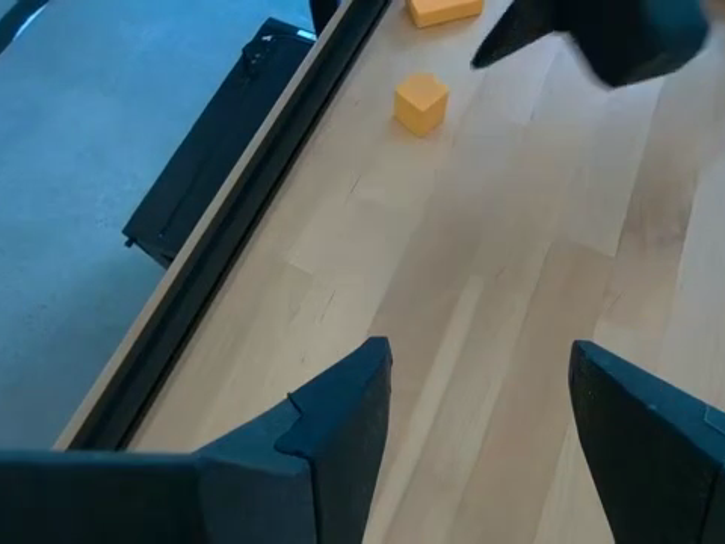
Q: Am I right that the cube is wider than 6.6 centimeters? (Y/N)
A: N
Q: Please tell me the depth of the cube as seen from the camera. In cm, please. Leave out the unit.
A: 36.1
